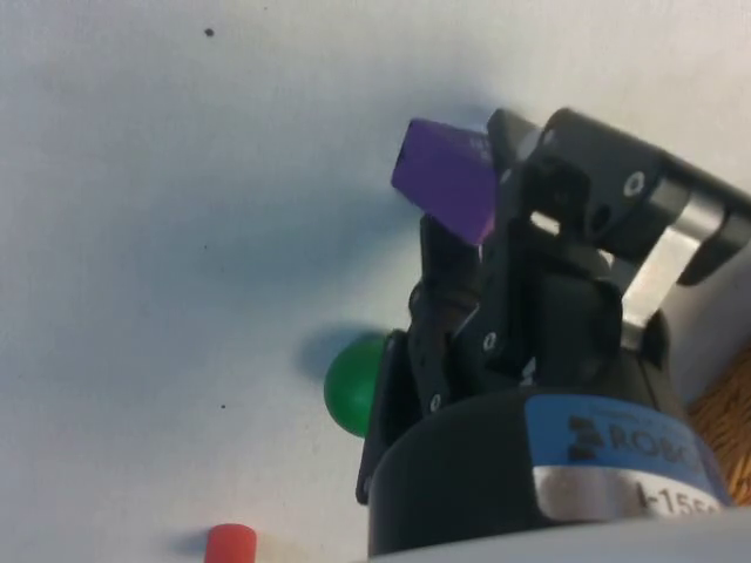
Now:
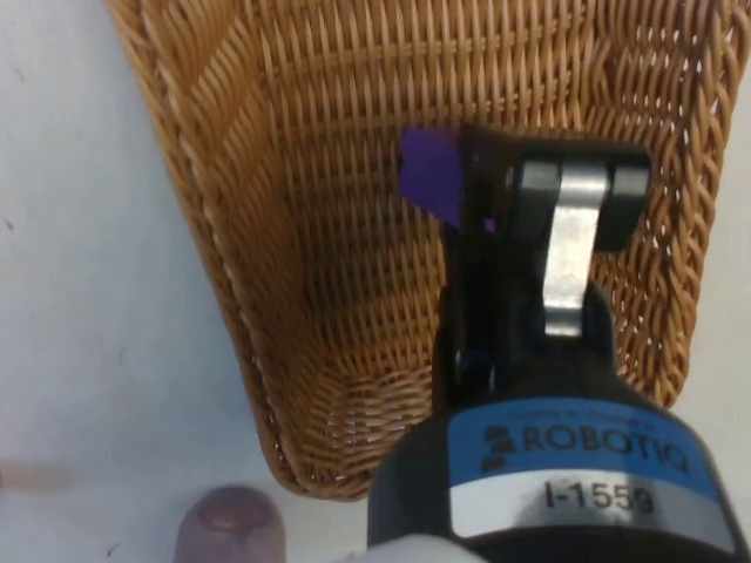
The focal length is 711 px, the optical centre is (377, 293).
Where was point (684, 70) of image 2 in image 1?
out of view
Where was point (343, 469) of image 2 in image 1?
out of view
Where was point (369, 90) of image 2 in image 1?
out of view
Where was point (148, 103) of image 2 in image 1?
out of view
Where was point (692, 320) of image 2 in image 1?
out of view
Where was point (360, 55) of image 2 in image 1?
out of view
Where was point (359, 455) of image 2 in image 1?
out of view
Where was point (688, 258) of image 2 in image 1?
out of view
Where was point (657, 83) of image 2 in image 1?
out of view
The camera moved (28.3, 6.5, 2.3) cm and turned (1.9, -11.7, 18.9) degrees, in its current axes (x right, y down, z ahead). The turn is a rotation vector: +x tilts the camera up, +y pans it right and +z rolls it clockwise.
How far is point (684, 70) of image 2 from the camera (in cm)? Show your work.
Match in image 1: out of view, so can't triangulate
Depth by eye: about 24.6 cm
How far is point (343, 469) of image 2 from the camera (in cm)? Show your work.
Match in image 1: out of view, so can't triangulate
Depth by eye: about 34.1 cm
